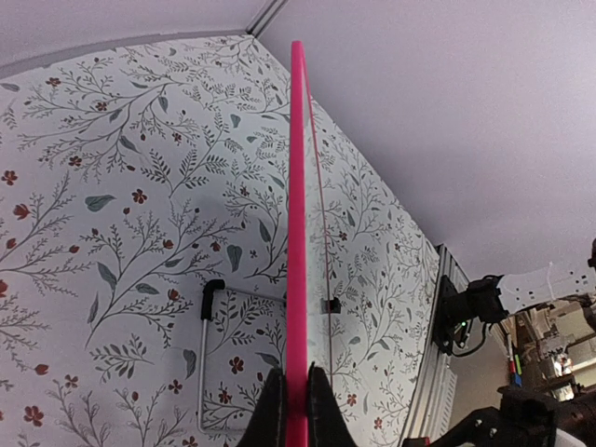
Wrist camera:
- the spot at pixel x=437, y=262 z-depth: 703 millimeters
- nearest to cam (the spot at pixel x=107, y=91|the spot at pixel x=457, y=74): The spot at pixel x=107, y=91
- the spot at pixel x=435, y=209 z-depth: 742 millimeters
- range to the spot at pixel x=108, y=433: 184 millimeters
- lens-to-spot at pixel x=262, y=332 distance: 328 millimeters
